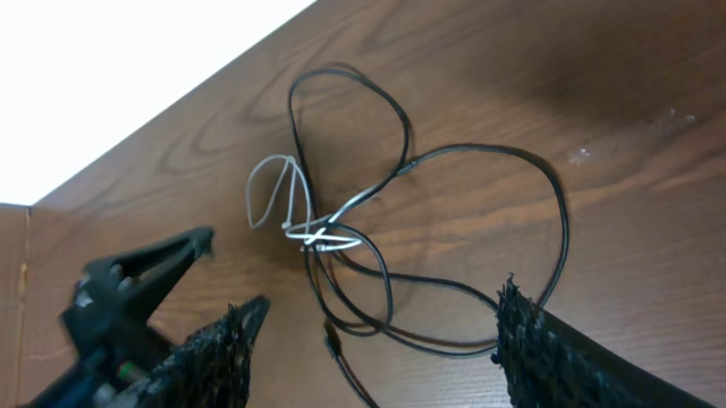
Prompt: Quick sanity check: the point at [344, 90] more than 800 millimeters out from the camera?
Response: no

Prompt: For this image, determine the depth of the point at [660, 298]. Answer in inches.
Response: 10.0

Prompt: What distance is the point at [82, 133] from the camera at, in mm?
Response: 638

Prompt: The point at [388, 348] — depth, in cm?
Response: 35.2

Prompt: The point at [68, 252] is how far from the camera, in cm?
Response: 71.9

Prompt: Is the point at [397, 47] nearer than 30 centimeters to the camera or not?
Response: no

